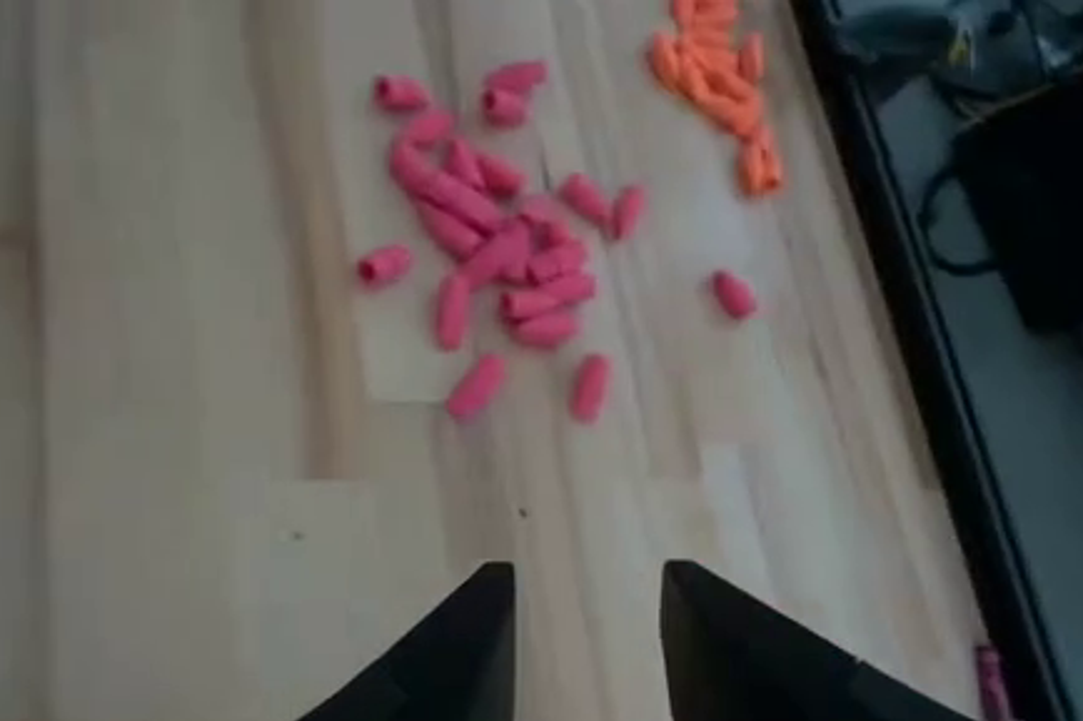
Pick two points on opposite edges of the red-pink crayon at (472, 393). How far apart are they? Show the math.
True size ≈ 2.7 cm
Edges: (453, 416), (502, 360)
Size in the image = √((502 - 453)² + (416 - 360)²) = 74 px
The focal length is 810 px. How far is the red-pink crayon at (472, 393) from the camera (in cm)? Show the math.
Distance from the camera = focal length · true size / size in the image = 810 · 2.7 / 74 = 29.6 cm
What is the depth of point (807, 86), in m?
0.459
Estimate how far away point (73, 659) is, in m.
0.205
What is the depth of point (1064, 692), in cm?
37.1
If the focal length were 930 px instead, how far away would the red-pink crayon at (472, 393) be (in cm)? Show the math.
Distance from the camera = focal length · true size / size in the image = 930 · 2.7 / 74 = 33.9 cm
